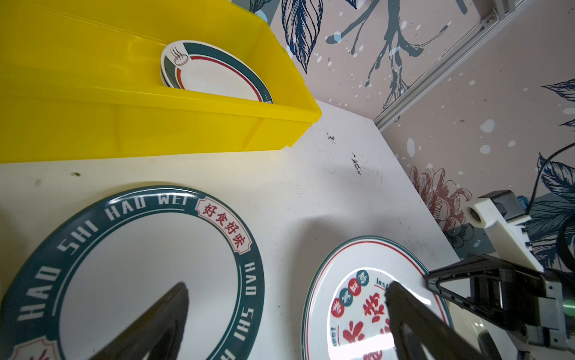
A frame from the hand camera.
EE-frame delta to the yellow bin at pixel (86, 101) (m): left 0.15, up 0.07, forward 0.10
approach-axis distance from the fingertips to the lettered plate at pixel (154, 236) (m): 0.09
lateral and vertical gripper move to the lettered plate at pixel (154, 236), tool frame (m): left 0.12, down 0.05
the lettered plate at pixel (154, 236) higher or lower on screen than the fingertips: higher
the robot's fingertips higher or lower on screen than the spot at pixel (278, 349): higher
